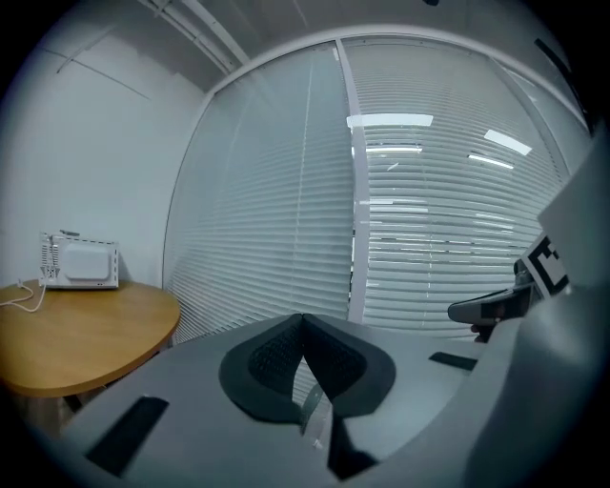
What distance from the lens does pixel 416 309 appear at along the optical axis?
250mm

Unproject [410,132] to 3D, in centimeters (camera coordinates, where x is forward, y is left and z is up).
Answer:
(27.4, -28.7, 30.3)

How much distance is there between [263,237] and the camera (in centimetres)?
41.1

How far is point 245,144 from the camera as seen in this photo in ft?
1.61

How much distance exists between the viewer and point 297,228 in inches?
14.80

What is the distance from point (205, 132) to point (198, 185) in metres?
0.43

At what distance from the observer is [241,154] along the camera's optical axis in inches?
19.26

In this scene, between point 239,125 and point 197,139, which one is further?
point 197,139

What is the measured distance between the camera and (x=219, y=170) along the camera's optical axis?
1.720 feet

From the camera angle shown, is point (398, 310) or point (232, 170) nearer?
point (398, 310)

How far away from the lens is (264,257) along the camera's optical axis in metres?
0.40

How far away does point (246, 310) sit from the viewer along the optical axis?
1.347 ft

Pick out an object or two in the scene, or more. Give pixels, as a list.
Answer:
- plain white wall (96, 143)

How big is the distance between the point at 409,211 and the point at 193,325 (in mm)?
877

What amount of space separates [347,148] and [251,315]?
1.855ft

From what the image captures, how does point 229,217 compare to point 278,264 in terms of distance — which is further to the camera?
point 229,217

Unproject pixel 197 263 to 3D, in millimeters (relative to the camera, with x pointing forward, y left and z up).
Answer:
(510, 434, -79)

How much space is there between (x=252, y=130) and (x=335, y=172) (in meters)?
0.44
